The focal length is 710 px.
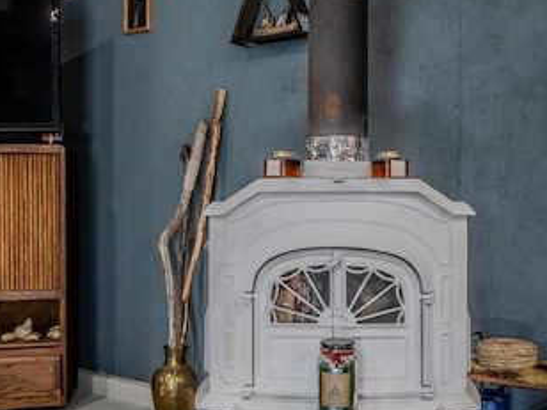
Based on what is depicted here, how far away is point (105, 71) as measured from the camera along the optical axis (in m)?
3.62

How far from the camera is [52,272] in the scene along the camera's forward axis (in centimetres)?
332

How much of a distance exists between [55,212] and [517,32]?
84.7 inches

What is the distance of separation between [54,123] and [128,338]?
1096 mm

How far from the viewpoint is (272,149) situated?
304 cm

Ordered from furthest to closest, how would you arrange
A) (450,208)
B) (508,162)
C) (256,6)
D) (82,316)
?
(82,316) > (256,6) > (508,162) > (450,208)

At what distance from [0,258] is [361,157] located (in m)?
1.94

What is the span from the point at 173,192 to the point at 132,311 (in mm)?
640

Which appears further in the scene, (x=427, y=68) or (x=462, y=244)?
(x=427, y=68)

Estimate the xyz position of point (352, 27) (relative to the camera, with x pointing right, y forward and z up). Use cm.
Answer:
(24, 215, 54)

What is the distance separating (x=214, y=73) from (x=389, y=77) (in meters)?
0.89

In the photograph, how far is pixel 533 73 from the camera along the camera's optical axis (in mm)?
2381

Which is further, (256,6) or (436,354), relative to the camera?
(256,6)

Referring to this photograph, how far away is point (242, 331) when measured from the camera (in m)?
1.92

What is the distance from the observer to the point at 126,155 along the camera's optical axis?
3.55 metres

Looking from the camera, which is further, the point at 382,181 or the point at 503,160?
the point at 503,160

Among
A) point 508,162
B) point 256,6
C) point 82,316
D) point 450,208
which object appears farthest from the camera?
point 82,316

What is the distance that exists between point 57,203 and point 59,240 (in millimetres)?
171

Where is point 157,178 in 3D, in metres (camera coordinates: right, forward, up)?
(-0.55, 3.43, 0.13)

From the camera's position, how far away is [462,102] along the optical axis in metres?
2.53

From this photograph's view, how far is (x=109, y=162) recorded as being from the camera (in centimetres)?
362

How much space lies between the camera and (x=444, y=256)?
1.86 m

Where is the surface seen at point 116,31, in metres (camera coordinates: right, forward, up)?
(-0.78, 3.57, 0.87)
